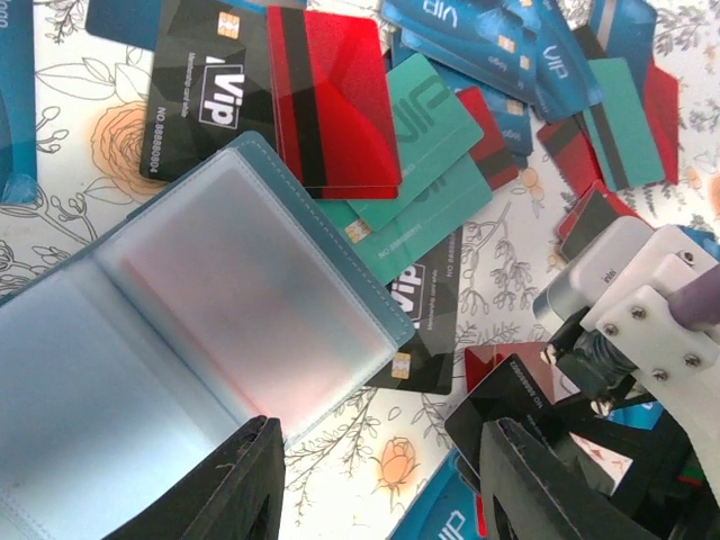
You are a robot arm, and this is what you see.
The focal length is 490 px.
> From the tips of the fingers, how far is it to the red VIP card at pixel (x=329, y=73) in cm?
17.8 cm
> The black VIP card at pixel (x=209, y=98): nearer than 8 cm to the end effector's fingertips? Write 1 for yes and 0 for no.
0
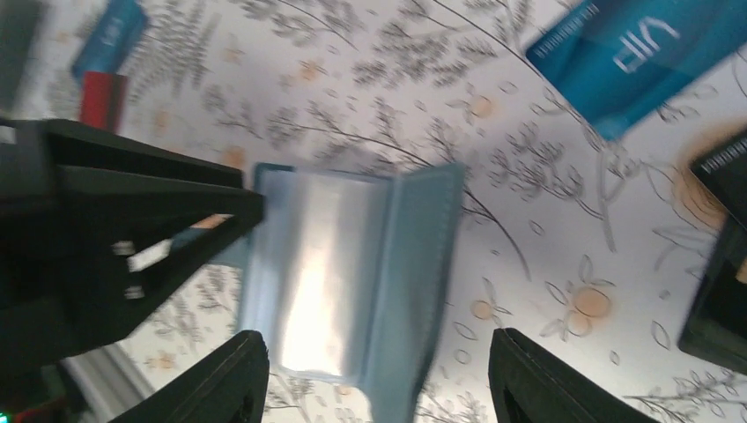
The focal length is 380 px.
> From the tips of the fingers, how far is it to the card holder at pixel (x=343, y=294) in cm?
8.3 cm
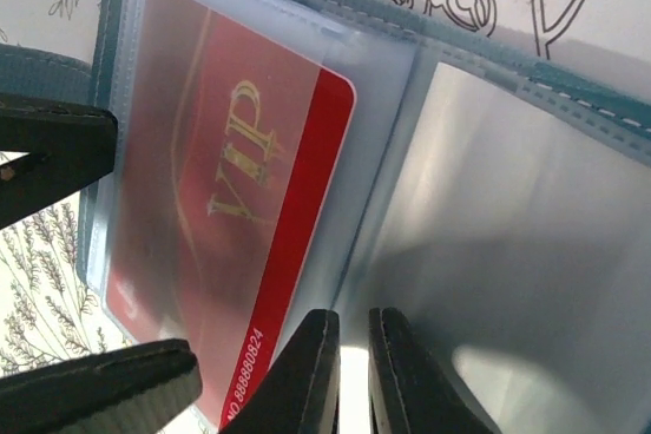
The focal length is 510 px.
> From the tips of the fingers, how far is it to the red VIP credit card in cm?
4.2 cm
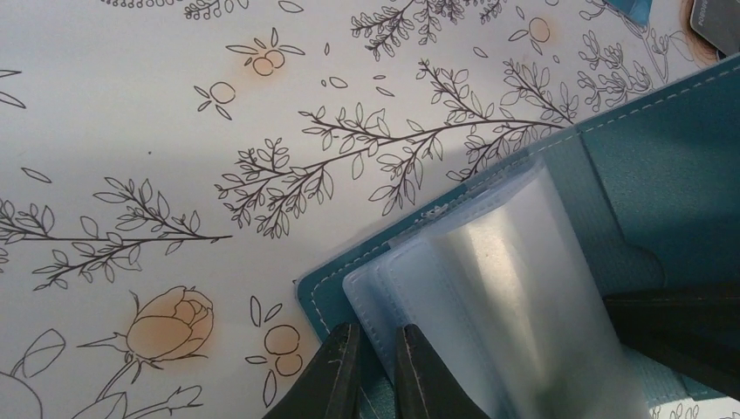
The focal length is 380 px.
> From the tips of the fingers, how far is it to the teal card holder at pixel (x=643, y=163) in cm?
9.2 cm
